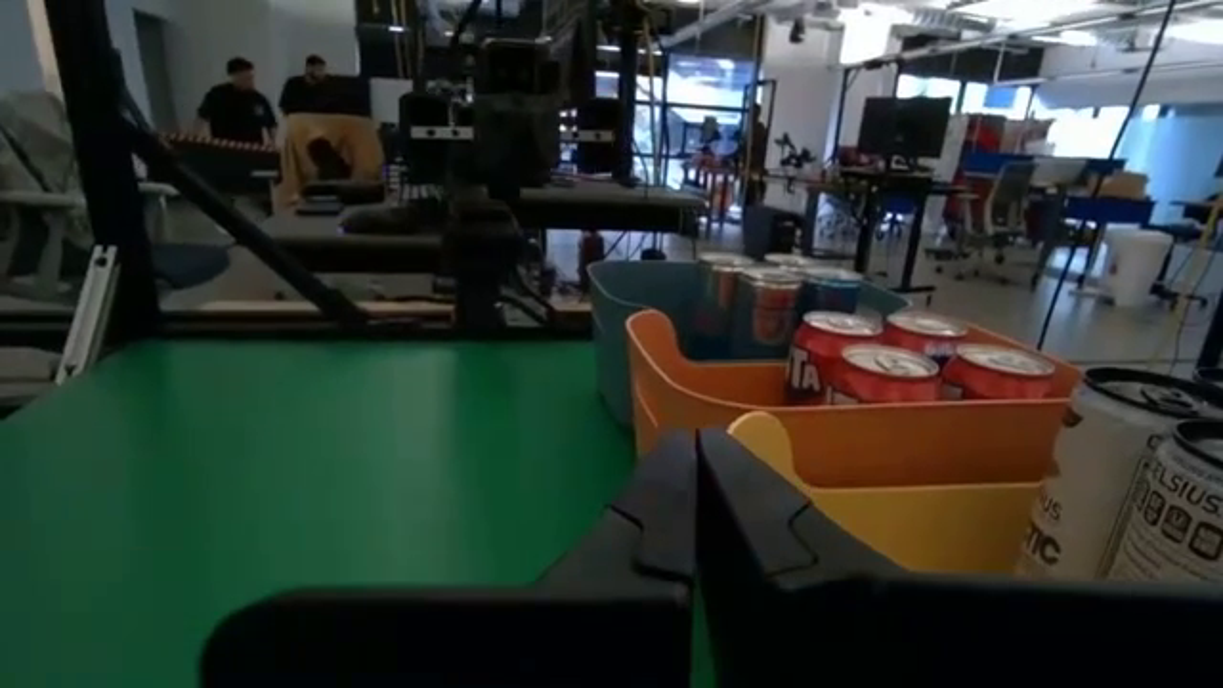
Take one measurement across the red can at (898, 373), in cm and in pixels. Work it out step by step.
Actual size ≈ 5.2 cm
Opposite edges: (839, 373), (937, 373)
Size in pixels = 937 − 839 = 98 px
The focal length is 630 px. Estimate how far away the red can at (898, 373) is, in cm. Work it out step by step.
Depth = focal length × actual size ÷ size in pixels = 630 × 5.2 ÷ 98 = 33.4 cm
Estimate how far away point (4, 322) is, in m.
0.674
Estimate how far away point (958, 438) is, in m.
0.323
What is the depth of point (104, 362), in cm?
59.3
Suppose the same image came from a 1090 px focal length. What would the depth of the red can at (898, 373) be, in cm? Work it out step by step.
Depth = focal length × actual size ÷ size in pixels = 1090 × 5.2 ÷ 98 = 57.8 cm
